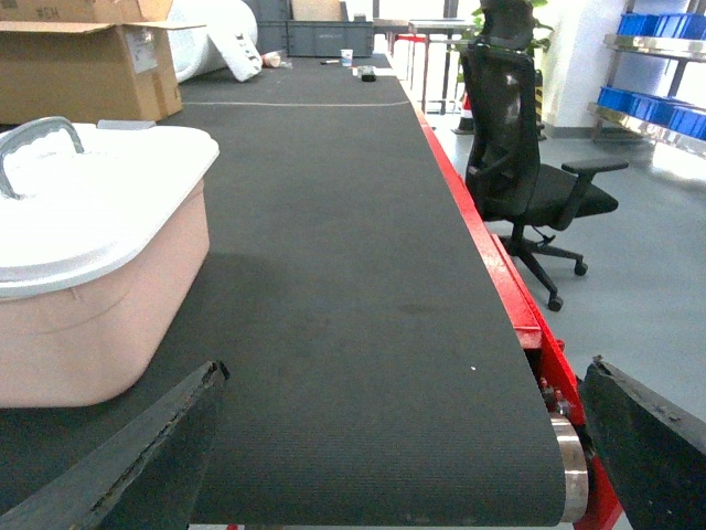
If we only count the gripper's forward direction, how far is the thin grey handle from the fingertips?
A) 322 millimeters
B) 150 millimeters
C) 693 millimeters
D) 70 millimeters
A
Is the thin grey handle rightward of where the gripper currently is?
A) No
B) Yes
A
